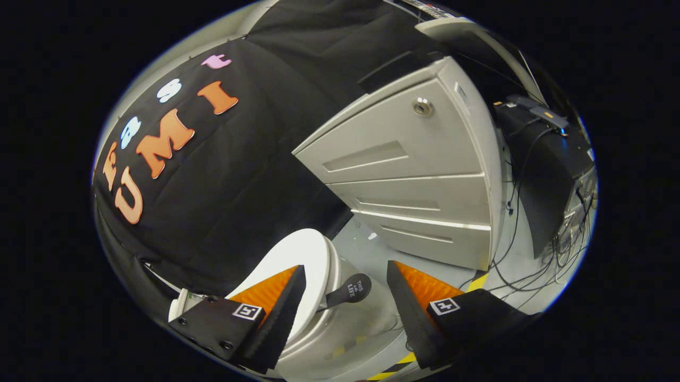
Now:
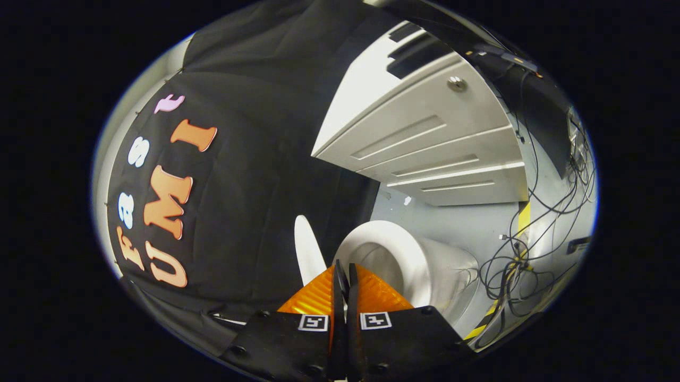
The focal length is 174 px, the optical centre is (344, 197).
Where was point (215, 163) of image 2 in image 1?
[220, 129]
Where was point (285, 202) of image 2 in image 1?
[260, 190]
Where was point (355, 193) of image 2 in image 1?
[330, 210]
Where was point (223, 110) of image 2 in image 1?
[253, 87]
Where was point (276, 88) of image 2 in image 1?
[307, 86]
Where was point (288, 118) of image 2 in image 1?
[303, 117]
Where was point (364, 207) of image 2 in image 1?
[333, 226]
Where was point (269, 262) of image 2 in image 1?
[219, 237]
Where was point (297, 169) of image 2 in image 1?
[286, 165]
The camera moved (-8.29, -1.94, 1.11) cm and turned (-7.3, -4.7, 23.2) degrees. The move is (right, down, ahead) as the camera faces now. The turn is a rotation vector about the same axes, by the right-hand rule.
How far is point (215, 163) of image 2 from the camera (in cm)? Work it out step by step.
Match in image 1: (220, 129)
Lens distortion: too large to triangulate
Depth ≈ 71.2 cm
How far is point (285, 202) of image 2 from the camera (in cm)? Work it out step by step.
Match in image 1: (260, 190)
Lens distortion: too large to triangulate
Depth ≈ 92.8 cm
